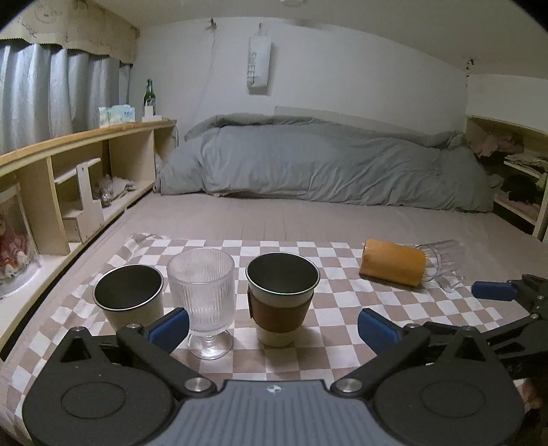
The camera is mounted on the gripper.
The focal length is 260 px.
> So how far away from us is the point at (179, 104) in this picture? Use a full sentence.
Looking through the camera, the point at (179, 104) is about 119.4cm away.
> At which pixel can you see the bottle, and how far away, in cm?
(149, 96), 109.7cm
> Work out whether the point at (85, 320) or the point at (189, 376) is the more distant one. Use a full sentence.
In this photo, of the point at (85, 320) and the point at (189, 376), the more distant one is the point at (85, 320).
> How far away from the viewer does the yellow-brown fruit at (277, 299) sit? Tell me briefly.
I can't find the yellow-brown fruit in this picture.
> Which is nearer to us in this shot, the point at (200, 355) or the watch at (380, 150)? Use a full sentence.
This image doesn't seem to have a watch in it.
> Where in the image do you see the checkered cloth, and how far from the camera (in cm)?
(342, 329), 34.2cm
